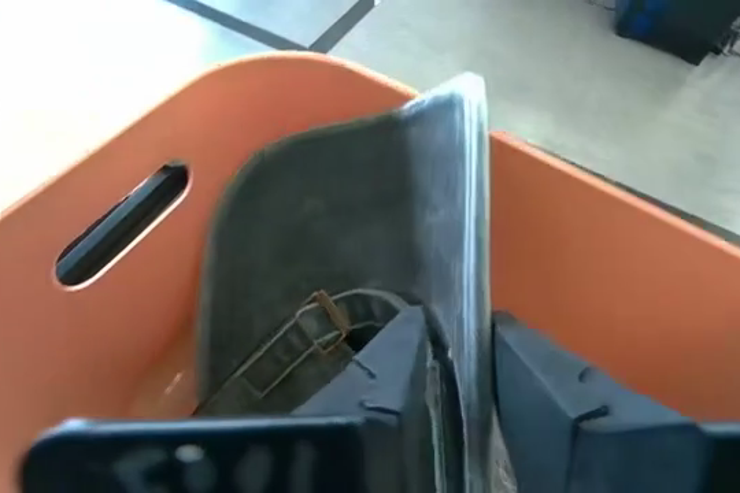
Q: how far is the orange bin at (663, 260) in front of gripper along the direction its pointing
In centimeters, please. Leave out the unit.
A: 8.2
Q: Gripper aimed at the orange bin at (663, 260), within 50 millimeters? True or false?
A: False.
